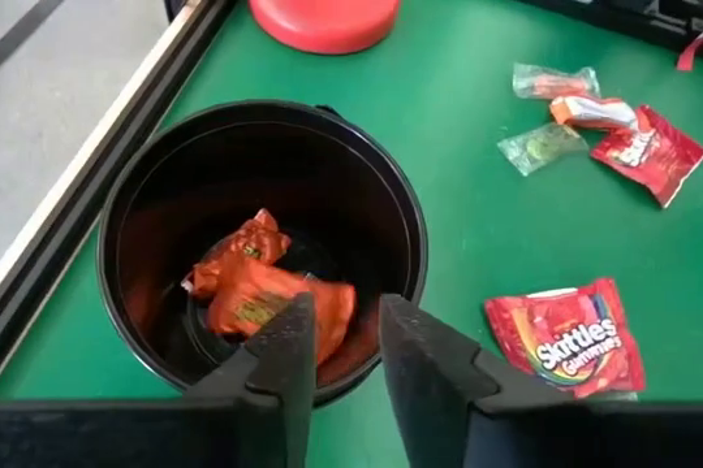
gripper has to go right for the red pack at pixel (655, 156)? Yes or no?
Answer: yes
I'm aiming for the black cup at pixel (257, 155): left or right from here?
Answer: I'm going with left.
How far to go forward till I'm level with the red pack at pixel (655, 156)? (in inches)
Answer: It's 10.6 inches.
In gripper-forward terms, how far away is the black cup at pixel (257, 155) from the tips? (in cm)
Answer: 15.3 centimeters ahead.
